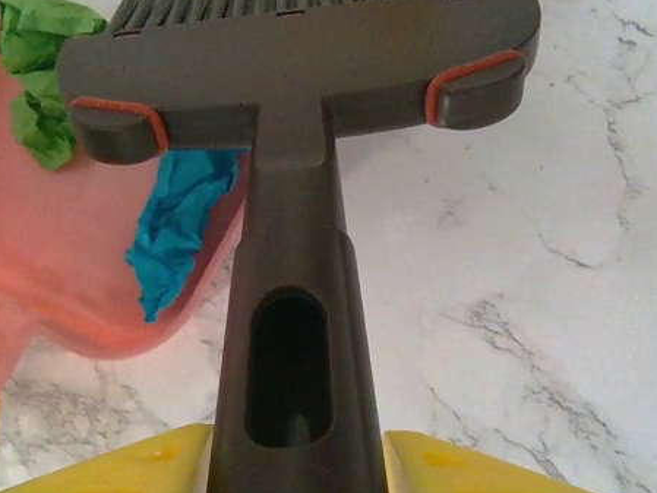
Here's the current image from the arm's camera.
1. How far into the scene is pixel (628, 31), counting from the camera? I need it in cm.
22.4 centimetres
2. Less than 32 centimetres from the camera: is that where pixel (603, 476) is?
yep
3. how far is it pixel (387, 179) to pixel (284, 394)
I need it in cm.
15.8 centimetres
